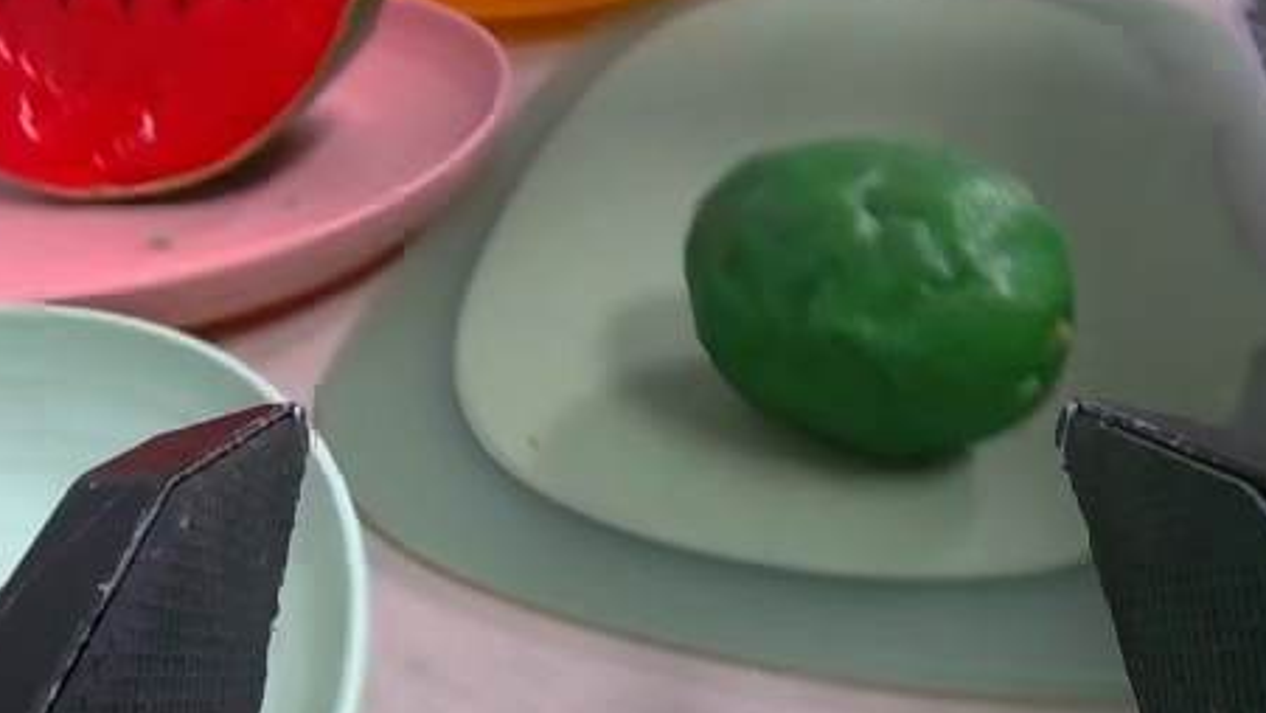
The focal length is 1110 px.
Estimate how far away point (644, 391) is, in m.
0.220
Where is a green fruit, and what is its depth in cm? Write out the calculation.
Position in the image: (880, 284)
Edges: (686, 261), (1068, 337)
Apparent size = sqrt((1068 - 686)^2 + (337 - 261)^2) = 389 px
Actual size ≈ 6.4 cm
Depth = focal length * actual size / apparent size = 1110 * 6.4 / 389 = 18.3 cm
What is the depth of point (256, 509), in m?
0.090
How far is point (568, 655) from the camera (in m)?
0.175
